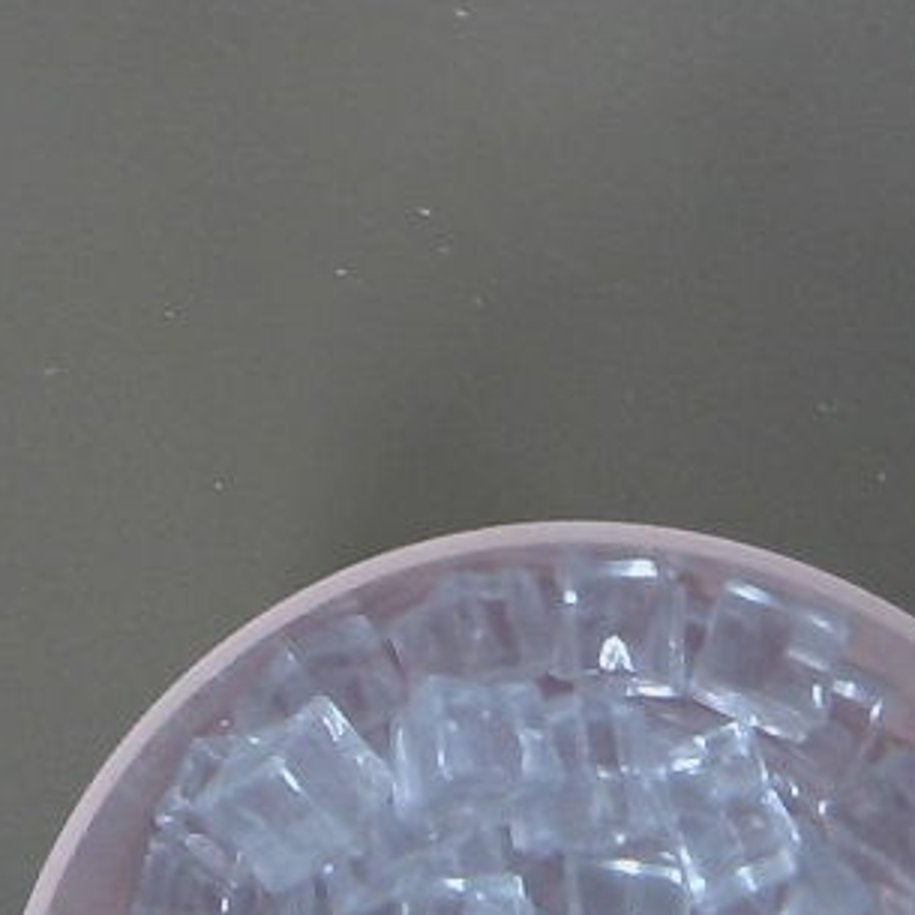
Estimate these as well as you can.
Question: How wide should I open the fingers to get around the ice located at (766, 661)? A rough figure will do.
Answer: 2 cm.

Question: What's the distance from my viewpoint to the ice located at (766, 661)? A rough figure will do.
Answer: 24 cm.

